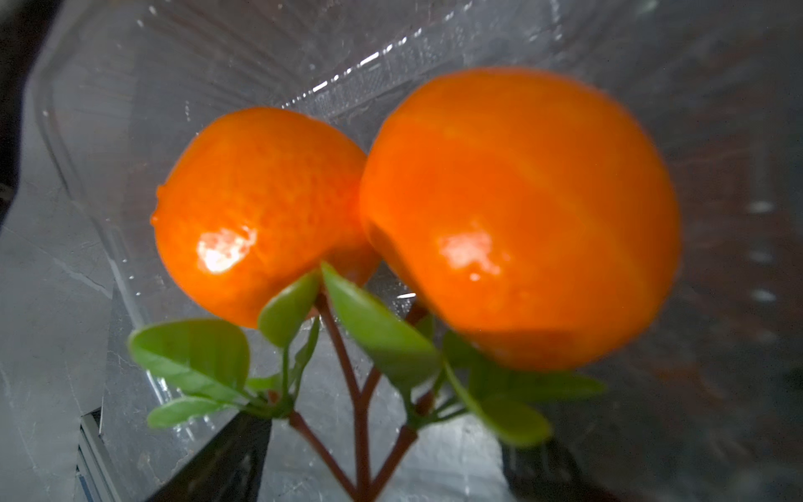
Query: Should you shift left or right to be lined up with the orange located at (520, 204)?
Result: Right.
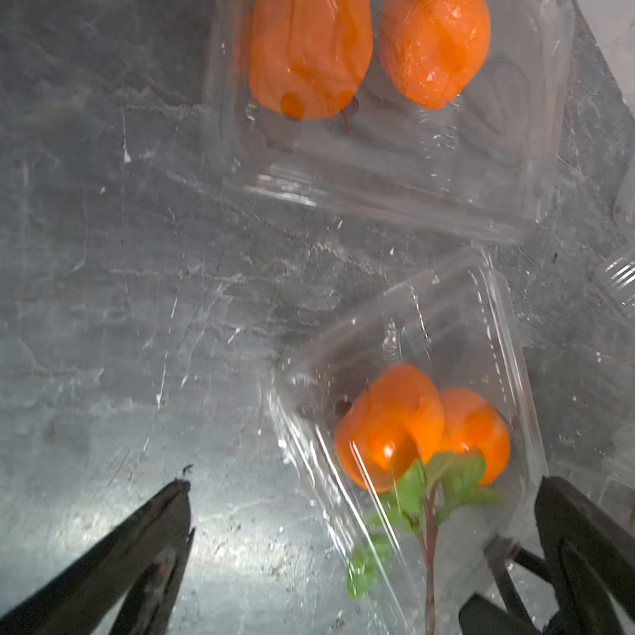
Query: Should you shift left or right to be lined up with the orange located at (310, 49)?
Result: Left.
